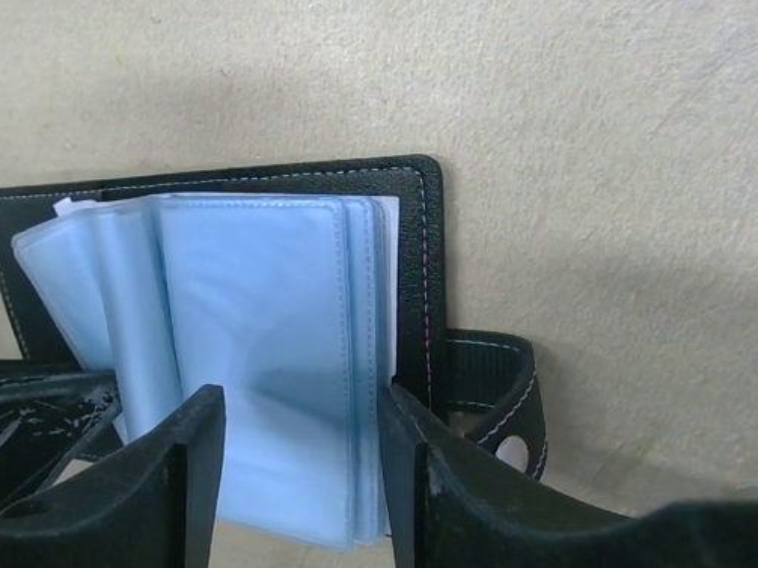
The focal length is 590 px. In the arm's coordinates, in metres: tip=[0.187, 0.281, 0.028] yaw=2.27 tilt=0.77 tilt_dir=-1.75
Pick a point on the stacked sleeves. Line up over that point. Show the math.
Stacked sleeves: pixel (267, 329)
Spot straight below the gripper: (308, 392)
Gap right in the picture ≈ -0.012 m
Gap up in the picture ≈ 0.015 m
Picture right, in the arm's axes = (cos(yaw), sin(yaw)) = (cos(2.27), sin(2.27)) = (-0.644, 0.765)
Picture up, in the arm's axes = (-sin(yaw), cos(yaw)) = (-0.765, -0.644)
Move = gap right * picture right + gap up * picture up = -0.012 * (-0.644, 0.765) + 0.015 * (-0.765, -0.644) = (-0.004, -0.019) m
New position = tip + move = (0.187, 0.281) + (-0.004, -0.019) = (0.183, 0.262) m
Distance to move = sqrt((-0.004)^2 + (-0.019)^2) = 0.019 m
Already lined up (within 0.02 m)? 0.019 < 0.02, so yes
